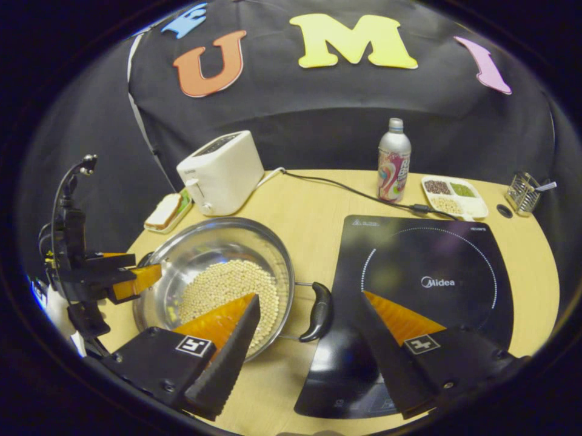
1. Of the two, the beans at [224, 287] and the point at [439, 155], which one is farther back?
The point at [439, 155].
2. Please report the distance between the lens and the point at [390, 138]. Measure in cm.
31.2 centimeters.
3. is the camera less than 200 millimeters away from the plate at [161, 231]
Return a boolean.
False
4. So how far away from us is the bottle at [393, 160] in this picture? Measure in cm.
32.9 centimeters.
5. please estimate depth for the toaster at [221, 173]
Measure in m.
0.399 meters.
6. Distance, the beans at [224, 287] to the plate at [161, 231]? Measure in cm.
31.2 centimeters.
